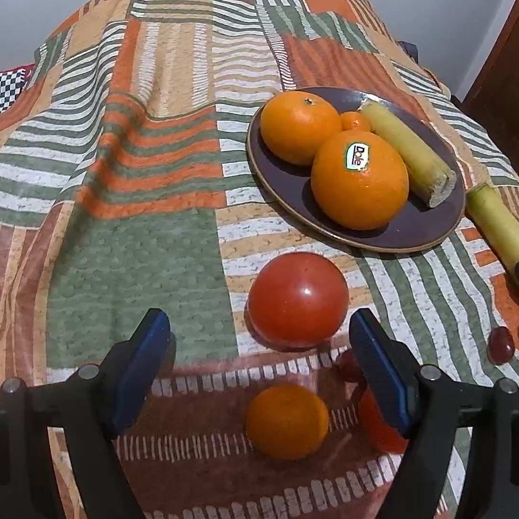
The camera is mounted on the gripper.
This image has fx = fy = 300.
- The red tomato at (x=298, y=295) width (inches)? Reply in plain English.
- My estimate is 1.8 inches.
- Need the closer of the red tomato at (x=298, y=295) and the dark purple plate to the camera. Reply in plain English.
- It's the red tomato.
